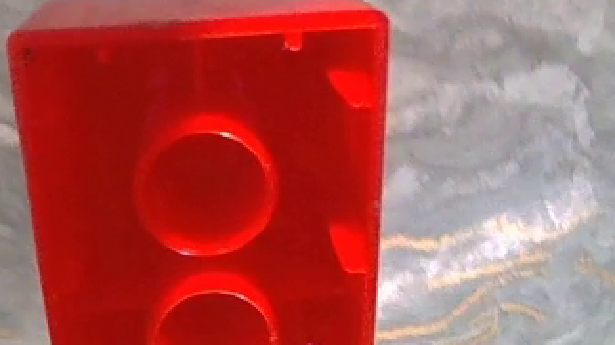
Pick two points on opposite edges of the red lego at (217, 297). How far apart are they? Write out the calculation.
Real size ~ 3.4 cm
Endpoints: (44, 297), (375, 297)
Size in pixels = 375 - 44 = 331 px
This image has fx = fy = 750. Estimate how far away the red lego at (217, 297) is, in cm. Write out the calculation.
Distance from the camera = focal length * real size / size in pixels = 750 * 3.4 / 331 = 7.7 cm
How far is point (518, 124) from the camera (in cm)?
12.7
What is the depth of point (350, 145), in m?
0.073
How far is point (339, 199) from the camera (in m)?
0.075
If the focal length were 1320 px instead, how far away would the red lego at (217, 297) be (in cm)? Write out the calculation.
Distance from the camera = focal length * real size / size in pixels = 1320 * 3.4 / 331 = 13.6 cm
